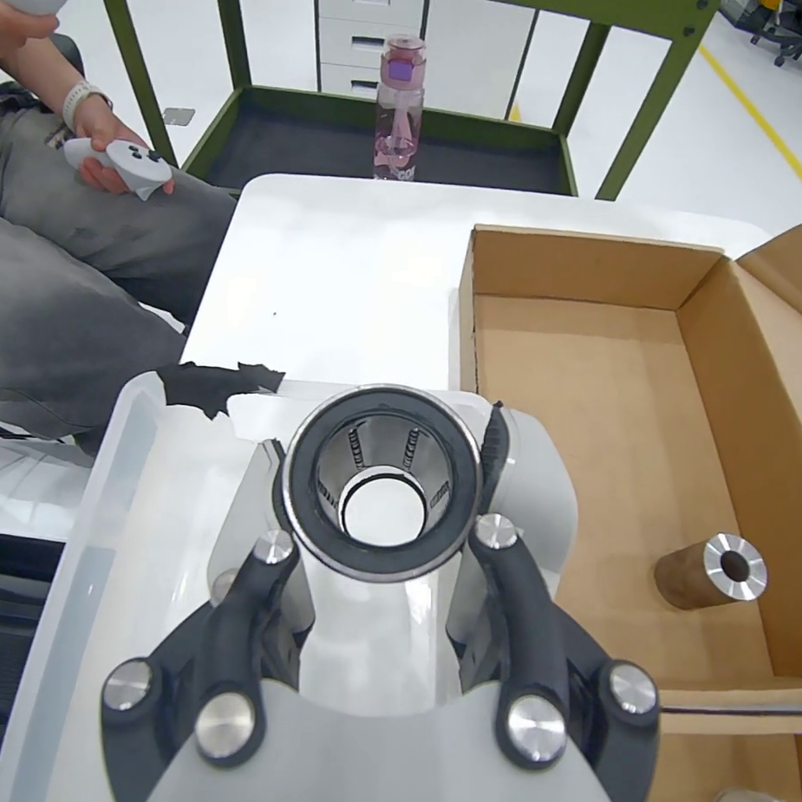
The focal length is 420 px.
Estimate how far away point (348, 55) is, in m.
1.41
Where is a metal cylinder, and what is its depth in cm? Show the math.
Position in the image: (713, 574)
Endpoints: (655, 579), (764, 562)
Size in pixels = sqrt((764 - 655)**2 + (579 - 562)**2) = 110 px
Actual size ~ 6.1 cm
Distance from the camera = focal length * actual size / size in pixels = 420 * 6.1 / 110 = 23.3 cm
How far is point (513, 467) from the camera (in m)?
0.10
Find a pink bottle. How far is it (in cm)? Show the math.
Position in the image: (397, 112)
Endpoints: (375, 105), (422, 109)
Size in pixels = sqrt((422 - 375)**2 + (109 - 105)**2) = 47 px
Actual size ~ 7.4 cm
Distance from the camera = focal length * actual size / size in pixels = 420 * 7.4 / 47 = 66.1 cm
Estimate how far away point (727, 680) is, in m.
0.24
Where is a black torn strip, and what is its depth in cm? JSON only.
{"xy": [205, 387], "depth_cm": 21.5}
